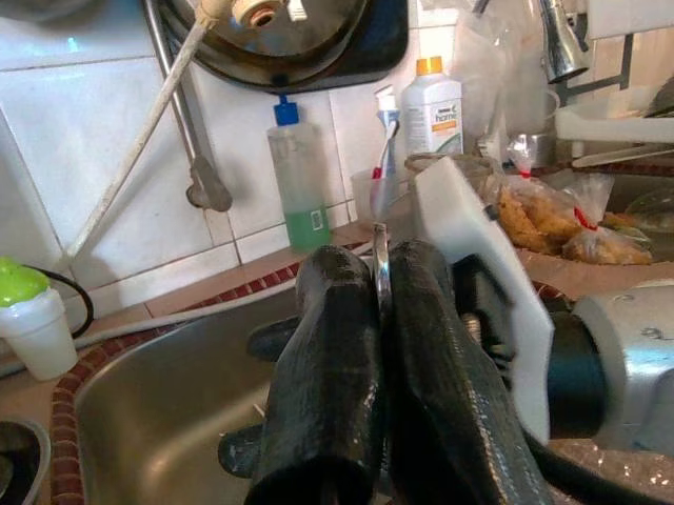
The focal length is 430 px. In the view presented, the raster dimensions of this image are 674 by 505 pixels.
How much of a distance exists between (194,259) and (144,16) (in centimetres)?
28.3

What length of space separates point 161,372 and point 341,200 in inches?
14.15

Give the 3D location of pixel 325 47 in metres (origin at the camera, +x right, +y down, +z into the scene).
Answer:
(-0.016, -0.256, 0.527)

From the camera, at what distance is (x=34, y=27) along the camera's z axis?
1.375 ft

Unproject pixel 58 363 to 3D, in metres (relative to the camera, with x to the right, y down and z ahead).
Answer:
(-0.265, 0.105, 0.400)

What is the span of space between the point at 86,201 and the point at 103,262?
0.073m

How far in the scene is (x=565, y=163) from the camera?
82.2 cm

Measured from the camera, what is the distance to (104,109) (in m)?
0.464

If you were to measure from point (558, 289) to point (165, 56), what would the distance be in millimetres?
477

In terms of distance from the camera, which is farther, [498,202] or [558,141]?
[558,141]

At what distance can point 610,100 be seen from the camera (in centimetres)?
87.1

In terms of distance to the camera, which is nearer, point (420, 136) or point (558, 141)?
point (420, 136)

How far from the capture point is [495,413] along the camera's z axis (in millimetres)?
58

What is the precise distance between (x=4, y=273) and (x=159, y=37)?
0.921ft

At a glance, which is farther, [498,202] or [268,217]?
[268,217]

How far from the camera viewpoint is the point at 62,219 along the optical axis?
462 millimetres

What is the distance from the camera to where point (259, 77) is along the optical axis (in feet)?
1.697

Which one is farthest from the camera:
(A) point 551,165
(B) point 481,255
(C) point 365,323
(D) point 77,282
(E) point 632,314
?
(A) point 551,165

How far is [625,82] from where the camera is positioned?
92.3 centimetres

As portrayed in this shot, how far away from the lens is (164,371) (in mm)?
465

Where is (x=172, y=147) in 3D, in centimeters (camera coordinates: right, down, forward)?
(-20.0, -12.7, 50.9)

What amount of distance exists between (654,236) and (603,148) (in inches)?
13.19

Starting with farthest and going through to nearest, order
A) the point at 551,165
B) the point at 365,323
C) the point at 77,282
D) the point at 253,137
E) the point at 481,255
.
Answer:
the point at 551,165 → the point at 253,137 → the point at 77,282 → the point at 481,255 → the point at 365,323
